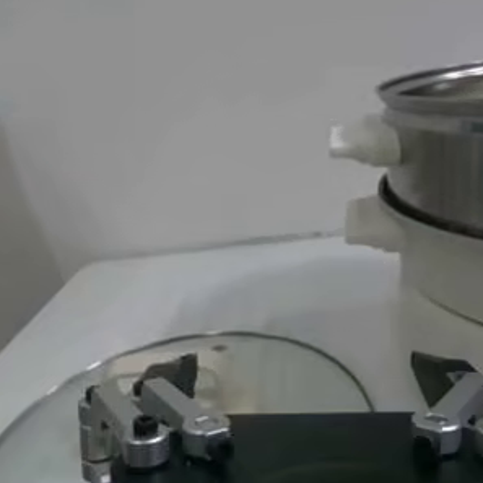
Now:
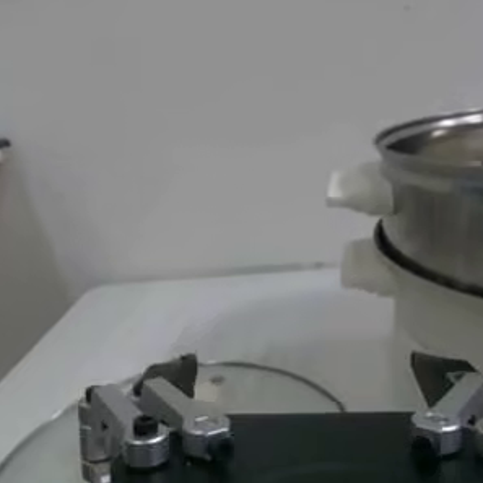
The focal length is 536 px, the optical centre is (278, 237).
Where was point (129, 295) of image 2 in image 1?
[123, 270]
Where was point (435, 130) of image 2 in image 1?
[439, 83]
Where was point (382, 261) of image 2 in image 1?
[389, 213]
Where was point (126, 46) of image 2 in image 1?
[110, 11]
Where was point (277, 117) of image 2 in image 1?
[270, 82]
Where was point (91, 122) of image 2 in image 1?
[77, 93]
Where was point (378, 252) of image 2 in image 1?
[384, 206]
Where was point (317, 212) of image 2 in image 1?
[319, 175]
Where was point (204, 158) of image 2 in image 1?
[195, 127]
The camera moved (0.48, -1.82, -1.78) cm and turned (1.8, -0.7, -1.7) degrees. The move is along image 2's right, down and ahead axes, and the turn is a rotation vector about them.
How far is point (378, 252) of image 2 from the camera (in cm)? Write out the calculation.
Same point in image 1: (384, 206)
Lens distortion: small
Without the rotation = (384, 206) rotated by (-1.8, 0.7, 1.7) degrees = (391, 226)
Disparity in y = 226 − 252 = -26 px
Pixels from centre = 226 − 237 = -11 px
Depth = (focal length × move down − pixels from centre × move ahead) / disparity = (536 × (-1.82) − (-11) × (-1.78)) / (-26) = (-975.52 − 19.58) / (-26) = -995.1 / (-26) = 38.3 cm
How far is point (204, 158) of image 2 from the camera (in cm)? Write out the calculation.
Same point in image 1: (195, 127)
Lens distortion: small
Without the rotation = (195, 127) rotated by (-1.8, 0.7, 1.7) degrees = (205, 142)
Disparity in y = 142 − 158 = -16 px
Pixels from centre = 142 − 237 = -95 px
Depth = (focal length × move down − pixels from centre × move ahead) / disparity = (536 × (-1.82) − (-95) × (-1.78)) / (-16) = (-975.52 − 169.1) / (-16) = -1144.62 / (-16) = 71.5 cm
